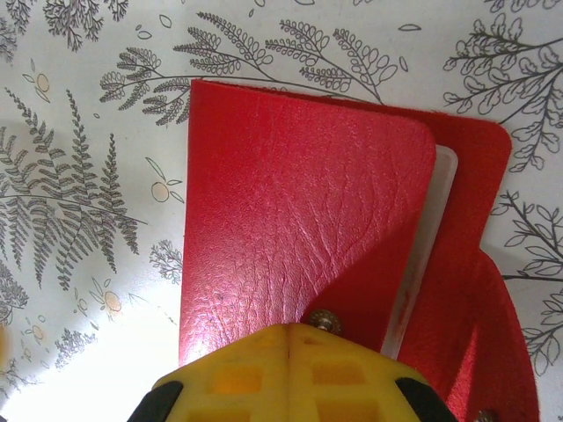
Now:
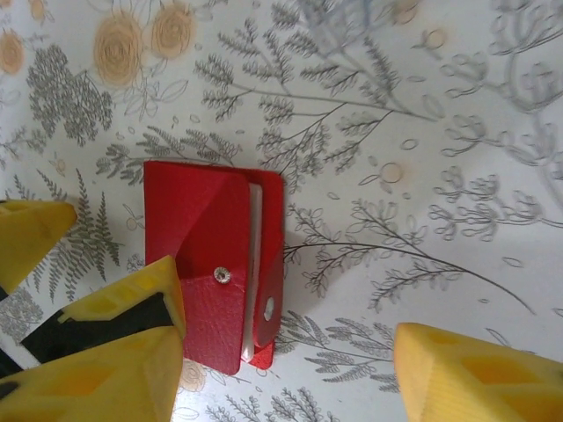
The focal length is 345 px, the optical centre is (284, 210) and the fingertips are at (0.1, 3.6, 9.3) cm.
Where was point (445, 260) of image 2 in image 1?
out of view
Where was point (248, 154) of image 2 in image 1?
[422, 78]
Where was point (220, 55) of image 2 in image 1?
out of view
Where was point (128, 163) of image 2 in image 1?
[158, 84]
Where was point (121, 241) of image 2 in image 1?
[142, 217]
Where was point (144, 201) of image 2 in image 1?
[188, 158]
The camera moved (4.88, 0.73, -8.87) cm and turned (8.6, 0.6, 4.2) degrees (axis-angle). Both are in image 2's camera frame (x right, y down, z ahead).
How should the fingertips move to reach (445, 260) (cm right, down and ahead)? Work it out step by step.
Match in image 1: out of view, so can't triangulate
Estimated depth ~ 14.4 cm
Right of the camera = (x - centre x) * depth / focal length = (445 - 284) * 14.4 / 345 = 6.7 cm
Down from the camera = (y - centre y) * depth / focal length = (260 - 210) * 14.4 / 345 = 2.1 cm
From the fingertips = (right, down, depth) - fingertips = (6.7, 2.1, 14.4) - (0.1, 3.6, 9.3) = (6.6, -1.5, 5.1) cm
Would closing now pinch that exact spot? no
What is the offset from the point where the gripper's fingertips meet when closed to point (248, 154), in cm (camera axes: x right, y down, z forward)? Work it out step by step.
Match in image 1: (422, 78)
Lens distortion: small
With the camera's turn undone = (422, 78) rotated by (-8.6, -0.6, -4.2) degrees = (404, 126)
Shift in x = 404 - 248 = 156 px
Pixels from centre = 404 - 284 = 120 px
Depth = (focal length * move right - pixels from centre * move ahead) / shift = (345 * 4.88 - 120 * (-8.87)) / 156 = (1683.6 - (-1064.4)) / 156 = 2748 / 156 = 17.6 cm
Right of the camera = (x - centre x) * depth / focal length = (248 - 284) * 17.6 / 345 = -1.8 cm
Down from the camera = (y - centre y) * depth / focal length = (154 - 210) * 17.6 / 345 = -2.9 cm
From the fingertips = (right, down, depth) - fingertips = (-1.8, -2.9, 17.6) - (0.1, 3.6, 9.3) = (-1.9, -6.5, 8.3) cm
Would closing now pinch that exact spot? no
